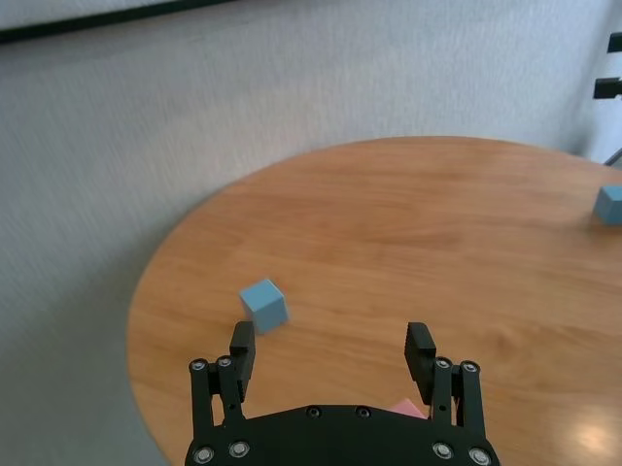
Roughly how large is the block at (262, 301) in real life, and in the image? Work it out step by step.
True size ≈ 4.1 cm
Opposite edges: (254, 285), (275, 326)
Apparent size = √((275 − 254)² + (326 − 285)²) = 46 px
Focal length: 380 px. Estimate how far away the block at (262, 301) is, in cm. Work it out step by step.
Distance from the camera = focal length × true size / apparent size = 380 × 4.1 / 46 = 33.9 cm
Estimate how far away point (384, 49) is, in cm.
69.3
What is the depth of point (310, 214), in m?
0.490
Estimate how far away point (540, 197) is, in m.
0.446
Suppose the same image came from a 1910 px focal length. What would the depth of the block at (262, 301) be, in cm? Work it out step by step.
Distance from the camera = focal length × true size / apparent size = 1910 × 4.1 / 46 = 170.2 cm
